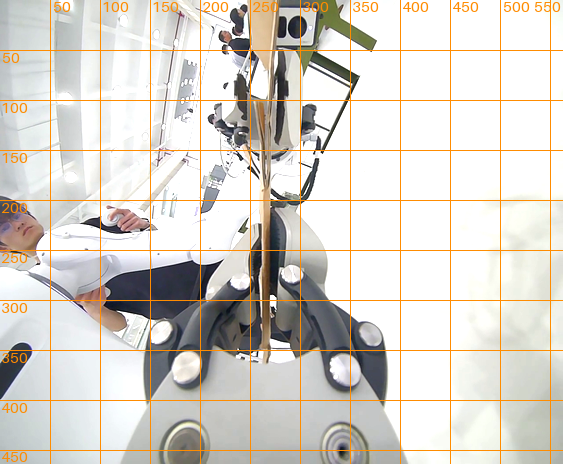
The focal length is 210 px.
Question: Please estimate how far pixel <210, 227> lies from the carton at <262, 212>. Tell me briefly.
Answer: approx 1.3 ft

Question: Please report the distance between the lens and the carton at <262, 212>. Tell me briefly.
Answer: Around 0.4 ft.

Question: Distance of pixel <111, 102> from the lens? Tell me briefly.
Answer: Estimated at 13.6 ft.

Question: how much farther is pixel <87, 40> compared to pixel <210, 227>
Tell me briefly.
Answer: About 8.9 ft.

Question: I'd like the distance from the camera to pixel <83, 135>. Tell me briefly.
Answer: Approximately 12.2 ft.

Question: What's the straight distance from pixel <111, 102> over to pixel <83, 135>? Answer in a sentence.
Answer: They're about 3.2 ft apart.

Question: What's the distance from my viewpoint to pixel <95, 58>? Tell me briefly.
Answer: Around 11.4 ft.

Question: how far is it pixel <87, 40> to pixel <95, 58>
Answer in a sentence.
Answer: My estimate is 1.0 ft.

